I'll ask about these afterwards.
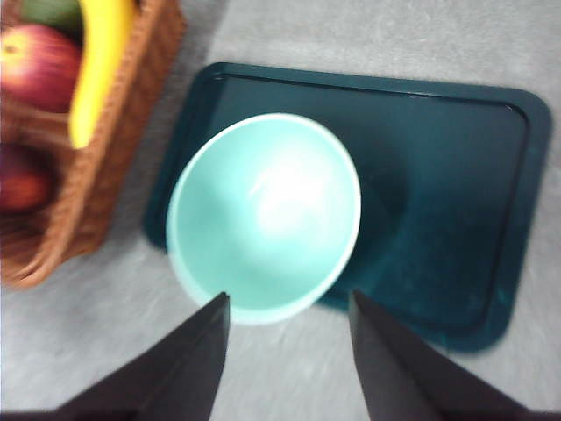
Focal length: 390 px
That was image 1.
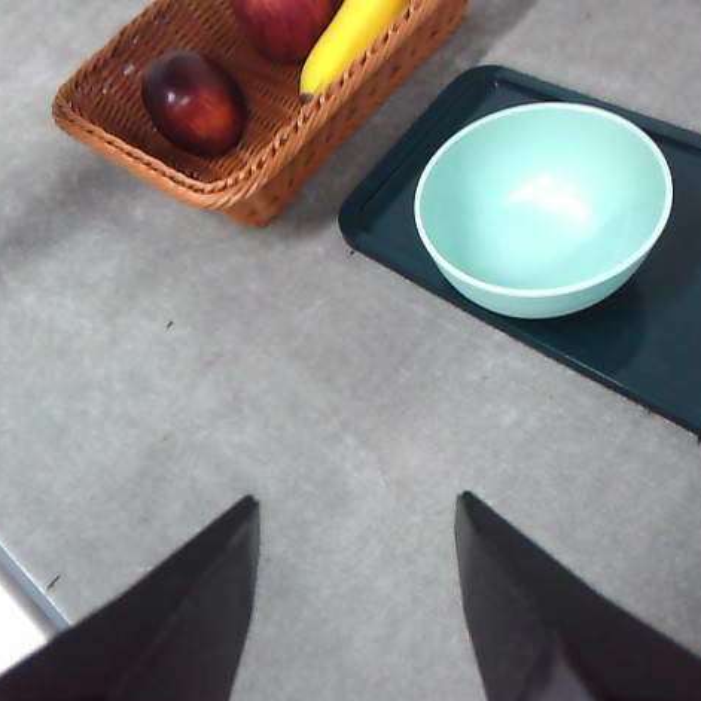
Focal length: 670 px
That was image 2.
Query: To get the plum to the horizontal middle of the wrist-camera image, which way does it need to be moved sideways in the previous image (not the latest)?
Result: right
